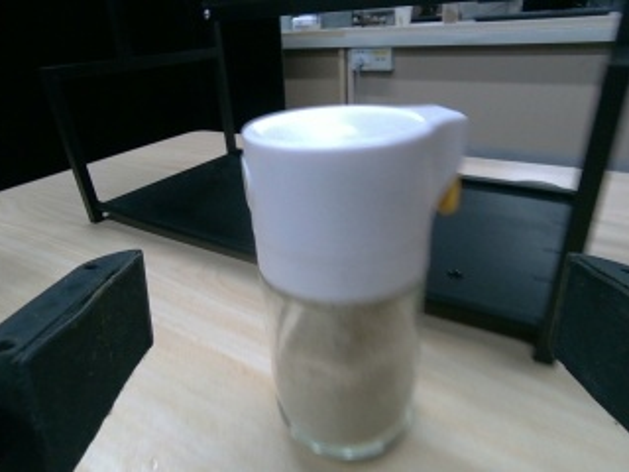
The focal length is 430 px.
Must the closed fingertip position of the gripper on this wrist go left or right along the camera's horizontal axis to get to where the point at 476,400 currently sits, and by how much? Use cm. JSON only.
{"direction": "right", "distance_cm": 7.6}

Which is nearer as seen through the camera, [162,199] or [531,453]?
[531,453]

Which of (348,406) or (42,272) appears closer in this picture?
(348,406)

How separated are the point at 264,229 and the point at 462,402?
143 mm

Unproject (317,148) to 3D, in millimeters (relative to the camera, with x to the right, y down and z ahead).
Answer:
(1, -26, 129)

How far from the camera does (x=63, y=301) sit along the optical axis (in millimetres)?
68

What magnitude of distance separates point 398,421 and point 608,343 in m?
0.130

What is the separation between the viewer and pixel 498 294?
27.5 cm

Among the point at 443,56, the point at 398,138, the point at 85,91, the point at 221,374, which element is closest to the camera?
the point at 398,138

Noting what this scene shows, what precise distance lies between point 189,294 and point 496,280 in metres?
0.217

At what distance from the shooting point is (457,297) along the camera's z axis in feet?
0.898

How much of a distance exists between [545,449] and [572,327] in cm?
14.3

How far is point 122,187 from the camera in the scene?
525 mm

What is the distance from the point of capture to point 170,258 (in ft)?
1.184

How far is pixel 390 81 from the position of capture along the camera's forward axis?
1.600 m

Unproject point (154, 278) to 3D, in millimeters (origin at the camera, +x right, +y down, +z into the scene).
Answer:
(-126, 33, 334)

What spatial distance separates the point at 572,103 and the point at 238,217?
129.3cm

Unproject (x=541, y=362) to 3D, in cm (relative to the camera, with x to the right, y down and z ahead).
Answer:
(12.7, 7.1, 24.0)

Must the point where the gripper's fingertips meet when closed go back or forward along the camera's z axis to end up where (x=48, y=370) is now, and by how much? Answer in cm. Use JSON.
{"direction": "back", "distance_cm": 5.3}

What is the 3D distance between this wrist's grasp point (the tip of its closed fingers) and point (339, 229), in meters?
0.029

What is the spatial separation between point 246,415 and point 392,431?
0.241 ft

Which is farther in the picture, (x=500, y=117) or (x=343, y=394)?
(x=500, y=117)

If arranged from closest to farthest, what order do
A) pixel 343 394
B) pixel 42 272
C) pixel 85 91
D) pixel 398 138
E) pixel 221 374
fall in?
pixel 398 138 → pixel 343 394 → pixel 221 374 → pixel 42 272 → pixel 85 91

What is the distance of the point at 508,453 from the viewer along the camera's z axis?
0.193m

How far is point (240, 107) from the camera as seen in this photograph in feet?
4.692

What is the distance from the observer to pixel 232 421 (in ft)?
0.696

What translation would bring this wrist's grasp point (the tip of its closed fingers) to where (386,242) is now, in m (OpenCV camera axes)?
(0.017, -0.004, 0.032)
